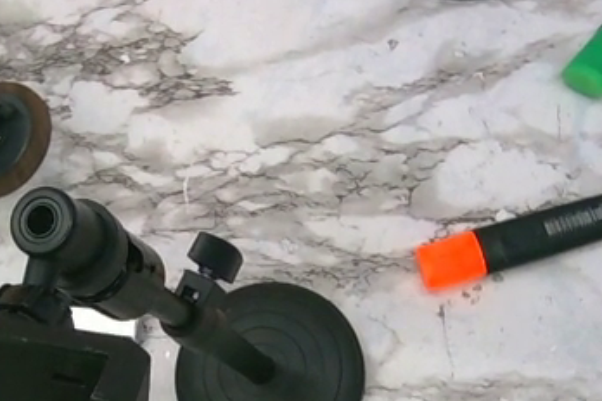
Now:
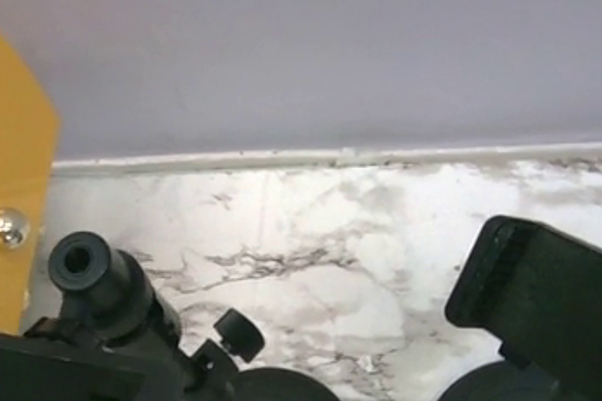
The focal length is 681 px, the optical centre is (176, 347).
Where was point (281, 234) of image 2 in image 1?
out of view
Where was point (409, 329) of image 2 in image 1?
out of view
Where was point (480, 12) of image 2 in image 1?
out of view
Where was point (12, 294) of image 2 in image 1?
out of view
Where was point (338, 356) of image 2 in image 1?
out of view
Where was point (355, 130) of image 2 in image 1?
out of view
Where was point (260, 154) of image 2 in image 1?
out of view
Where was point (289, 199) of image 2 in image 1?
out of view
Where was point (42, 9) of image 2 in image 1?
out of view
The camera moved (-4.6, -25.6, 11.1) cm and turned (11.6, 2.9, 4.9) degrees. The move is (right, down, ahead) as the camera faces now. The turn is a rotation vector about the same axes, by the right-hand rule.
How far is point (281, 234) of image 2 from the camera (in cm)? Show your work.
Match in image 1: out of view, so can't triangulate
Estimated depth ≈ 47.0 cm
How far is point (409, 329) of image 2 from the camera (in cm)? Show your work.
Match in image 1: out of view, so can't triangulate
Estimated depth ≈ 41.9 cm
